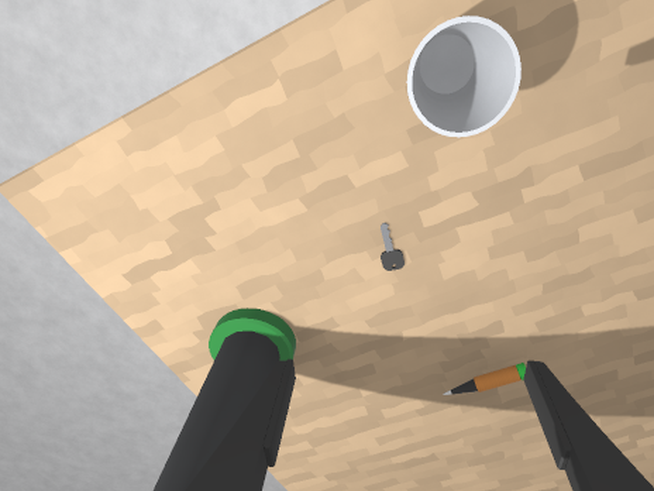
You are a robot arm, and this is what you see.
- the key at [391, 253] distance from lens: 396 millimetres
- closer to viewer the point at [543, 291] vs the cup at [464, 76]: the cup at [464, 76]
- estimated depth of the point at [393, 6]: 301 millimetres
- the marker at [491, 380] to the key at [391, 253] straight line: 193 millimetres
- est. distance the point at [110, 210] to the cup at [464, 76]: 332 millimetres
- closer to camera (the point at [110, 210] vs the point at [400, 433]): the point at [110, 210]
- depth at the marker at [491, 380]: 447 millimetres
